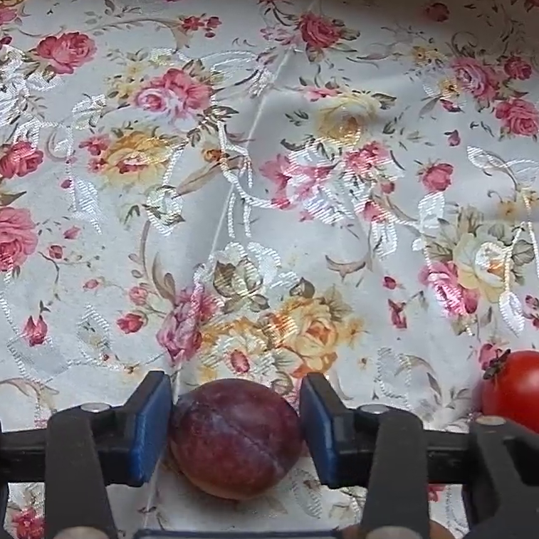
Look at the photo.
Would a 2 in slot accommodate the dark red plum located at (236, 438) widthwise? Answer yes or no.
Yes.

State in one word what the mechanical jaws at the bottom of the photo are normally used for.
Gripping

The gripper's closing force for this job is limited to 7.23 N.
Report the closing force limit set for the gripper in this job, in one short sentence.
The closing force limit is 7.23 N.

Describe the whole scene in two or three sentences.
A gripper with dark arms and blue-sided pads is positioned around a dark red, plum-like fruit. A red tomato sits near the right edge, and everything rests on a pale cloth printed with pink and yellow flowers.

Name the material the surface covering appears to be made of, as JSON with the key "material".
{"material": "fabric"}

For the log: distance between the floral cloth located at (164, 152) and the dark red plum located at (236, 438) (inches)? Number only.
4.3

